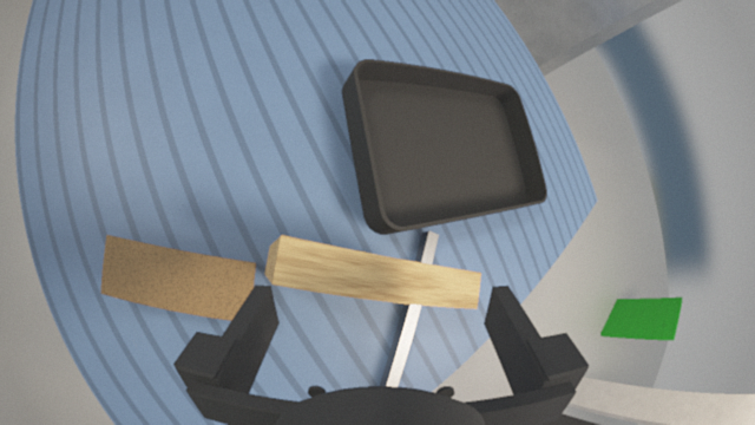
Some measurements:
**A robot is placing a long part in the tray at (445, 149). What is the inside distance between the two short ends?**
Approx. 25.3 centimetres.

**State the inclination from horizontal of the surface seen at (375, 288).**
Approx. 0°.

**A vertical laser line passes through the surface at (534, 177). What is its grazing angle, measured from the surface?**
Approx. 0°.

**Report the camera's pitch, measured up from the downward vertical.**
Approx. 26°.

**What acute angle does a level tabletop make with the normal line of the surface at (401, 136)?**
Approx. 90°.

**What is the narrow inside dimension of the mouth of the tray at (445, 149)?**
Approx. 16.9 centimetres.

